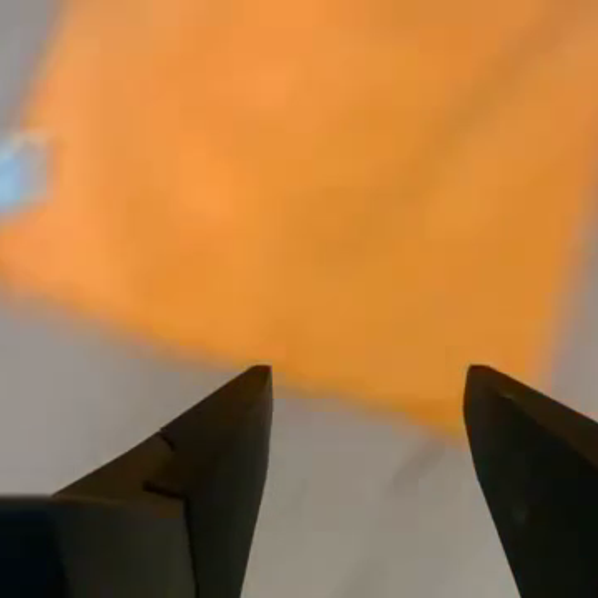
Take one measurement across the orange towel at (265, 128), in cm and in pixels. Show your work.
Real span ≈ 19.2 cm
Opposite edges: (46, 63), (592, 226)
Span in the image = √((592 − 46)² + (226 − 63)²) = 570 px
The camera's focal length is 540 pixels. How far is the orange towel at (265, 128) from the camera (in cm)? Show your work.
Depth = focal length × real span ÷ span in the image = 540 × 19.2 ÷ 570 = 18.2 cm
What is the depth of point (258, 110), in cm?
17.6
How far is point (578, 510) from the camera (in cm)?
6.7
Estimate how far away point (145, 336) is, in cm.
17.7
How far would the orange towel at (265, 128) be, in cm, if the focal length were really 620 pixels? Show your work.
Depth = focal length × real span ÷ span in the image = 620 × 19.2 ÷ 570 = 20.9 cm
